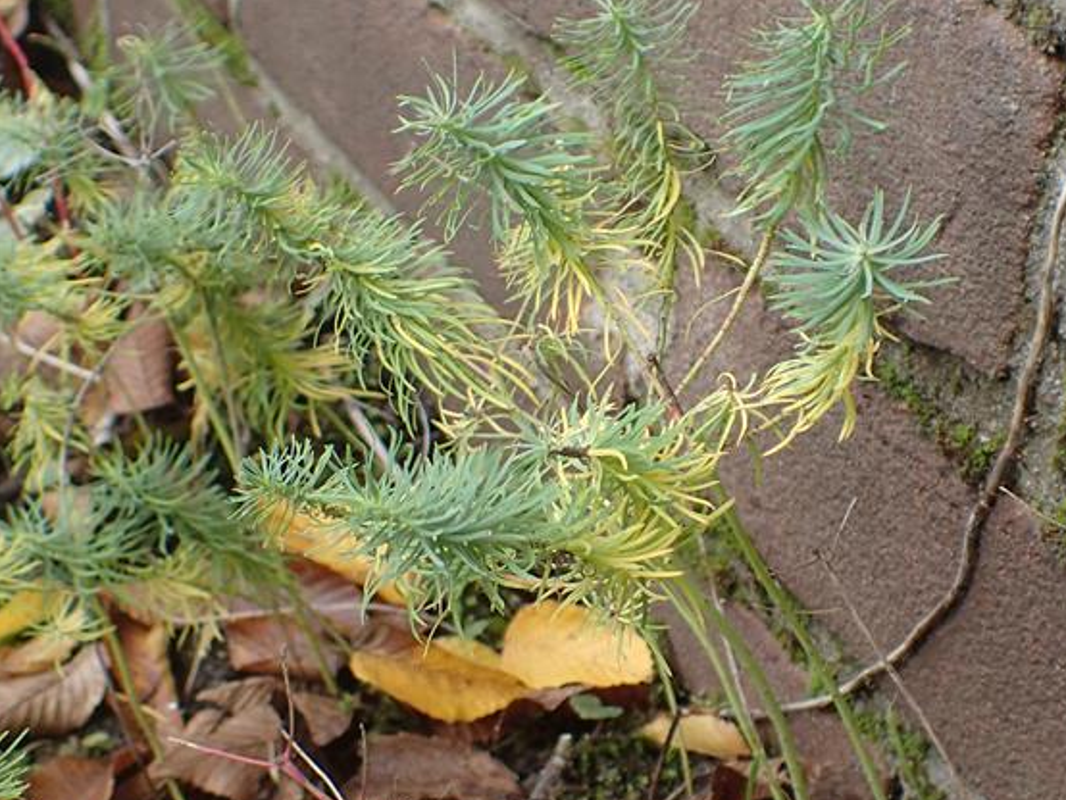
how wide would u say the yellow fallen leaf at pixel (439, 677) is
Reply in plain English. A grasp on the yellow fallen leaf at pixel (439, 677) requires a jaw opening of about 0.8 inches.
